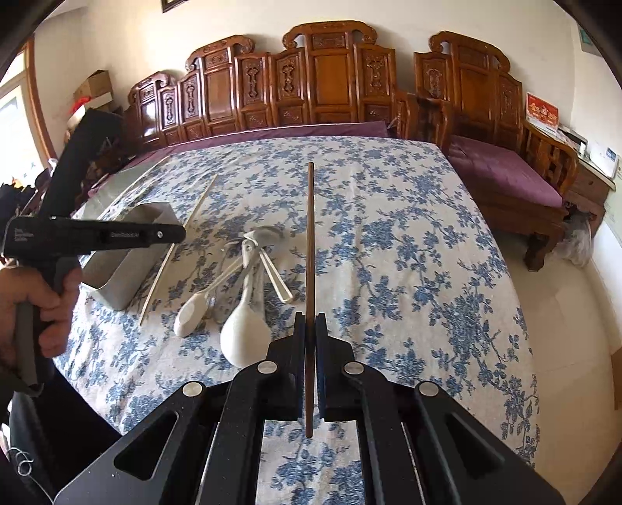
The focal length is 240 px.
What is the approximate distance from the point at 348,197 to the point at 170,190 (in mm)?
451

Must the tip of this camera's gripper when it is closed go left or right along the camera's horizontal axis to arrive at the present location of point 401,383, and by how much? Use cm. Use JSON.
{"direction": "right", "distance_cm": 8.3}

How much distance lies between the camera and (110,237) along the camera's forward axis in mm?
114

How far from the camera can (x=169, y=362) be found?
0.723 ft

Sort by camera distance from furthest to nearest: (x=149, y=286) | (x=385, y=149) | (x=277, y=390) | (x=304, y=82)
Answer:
(x=304, y=82) > (x=385, y=149) > (x=149, y=286) > (x=277, y=390)

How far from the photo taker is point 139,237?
0.466ft

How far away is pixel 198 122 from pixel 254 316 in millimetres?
1597

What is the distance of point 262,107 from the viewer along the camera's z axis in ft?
3.829

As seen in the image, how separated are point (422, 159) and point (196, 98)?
4.896 ft

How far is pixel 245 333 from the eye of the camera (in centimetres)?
22.0

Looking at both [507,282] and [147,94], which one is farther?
[147,94]

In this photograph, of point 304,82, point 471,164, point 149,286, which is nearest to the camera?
point 149,286

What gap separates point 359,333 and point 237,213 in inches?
11.44

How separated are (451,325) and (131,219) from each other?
1.819 ft

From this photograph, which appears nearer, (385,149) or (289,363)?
(289,363)

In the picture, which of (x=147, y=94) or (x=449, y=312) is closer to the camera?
(x=449, y=312)

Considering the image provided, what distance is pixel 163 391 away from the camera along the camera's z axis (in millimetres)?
195

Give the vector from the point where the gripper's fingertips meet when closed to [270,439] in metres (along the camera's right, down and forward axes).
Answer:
(-0.035, 0.117, 0.036)

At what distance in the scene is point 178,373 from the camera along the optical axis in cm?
21.1

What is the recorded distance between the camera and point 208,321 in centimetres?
25.6

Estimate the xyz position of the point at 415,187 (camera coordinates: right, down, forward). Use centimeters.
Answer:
(20.3, -14.3, 41.1)

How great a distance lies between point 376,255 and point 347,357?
0.232 meters

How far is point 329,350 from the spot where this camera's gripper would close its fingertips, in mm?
39

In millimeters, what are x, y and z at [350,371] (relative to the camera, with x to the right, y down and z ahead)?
(14, 38, 77)

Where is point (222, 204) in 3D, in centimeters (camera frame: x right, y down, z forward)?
(-16.7, -11.1, 43.1)

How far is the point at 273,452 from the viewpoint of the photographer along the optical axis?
15.6 centimetres

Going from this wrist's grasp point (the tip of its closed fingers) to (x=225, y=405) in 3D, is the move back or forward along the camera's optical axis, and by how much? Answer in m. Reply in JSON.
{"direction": "back", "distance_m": 0.070}
